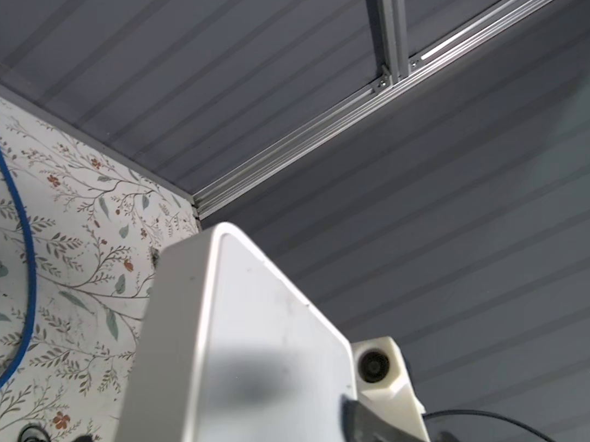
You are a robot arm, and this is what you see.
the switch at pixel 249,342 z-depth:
9.7 cm.
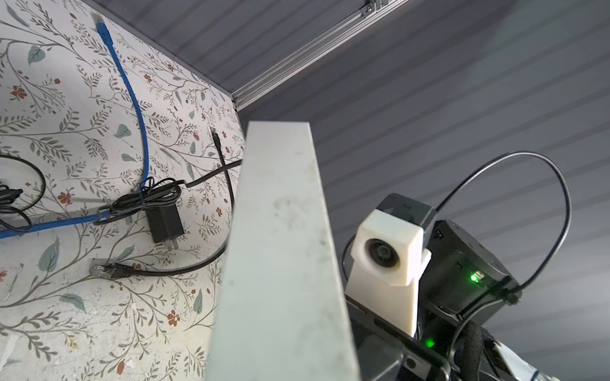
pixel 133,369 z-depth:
27.0 cm.
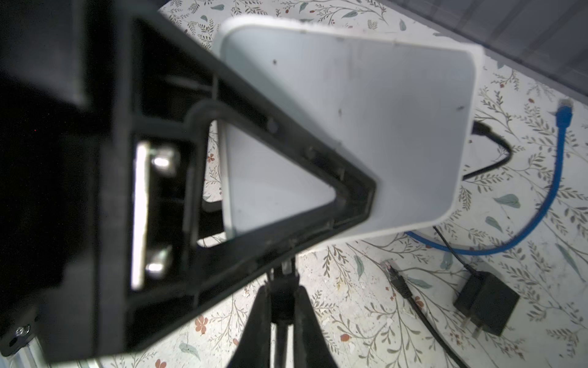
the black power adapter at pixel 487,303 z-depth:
22.2 cm.
